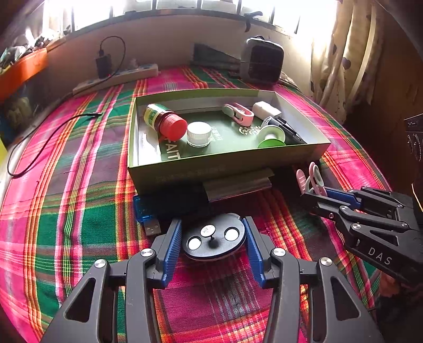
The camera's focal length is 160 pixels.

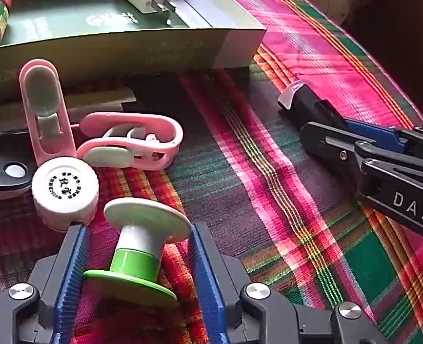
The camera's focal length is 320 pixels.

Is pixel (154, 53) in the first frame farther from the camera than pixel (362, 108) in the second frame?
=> Yes.
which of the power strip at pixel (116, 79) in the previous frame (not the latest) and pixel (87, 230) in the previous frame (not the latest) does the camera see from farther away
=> The power strip at pixel (116, 79) in the previous frame (not the latest).
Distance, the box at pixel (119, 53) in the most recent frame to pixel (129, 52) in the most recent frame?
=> 0.6 cm.
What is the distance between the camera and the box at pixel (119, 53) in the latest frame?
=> 15.7 cm.
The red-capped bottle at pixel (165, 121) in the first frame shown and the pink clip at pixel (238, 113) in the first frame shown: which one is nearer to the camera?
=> The red-capped bottle.
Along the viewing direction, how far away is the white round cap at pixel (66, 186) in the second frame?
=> 11.1 cm.
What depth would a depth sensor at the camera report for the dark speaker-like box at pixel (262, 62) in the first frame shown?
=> 32.0 cm.
